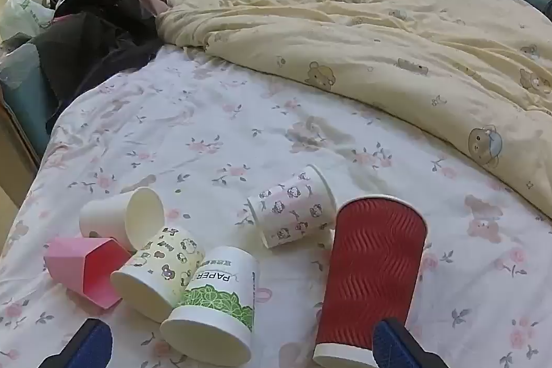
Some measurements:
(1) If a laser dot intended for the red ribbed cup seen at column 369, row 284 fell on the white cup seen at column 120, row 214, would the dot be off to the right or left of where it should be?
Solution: left
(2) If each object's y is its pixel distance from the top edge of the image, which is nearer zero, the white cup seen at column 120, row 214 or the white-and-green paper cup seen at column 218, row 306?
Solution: the white cup
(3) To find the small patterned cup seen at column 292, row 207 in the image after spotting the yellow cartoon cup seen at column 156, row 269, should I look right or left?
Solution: right
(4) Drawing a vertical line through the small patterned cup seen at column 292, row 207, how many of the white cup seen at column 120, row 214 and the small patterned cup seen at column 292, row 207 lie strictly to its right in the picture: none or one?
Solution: none
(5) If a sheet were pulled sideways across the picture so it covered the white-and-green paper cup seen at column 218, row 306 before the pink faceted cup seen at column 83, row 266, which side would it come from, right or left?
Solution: right
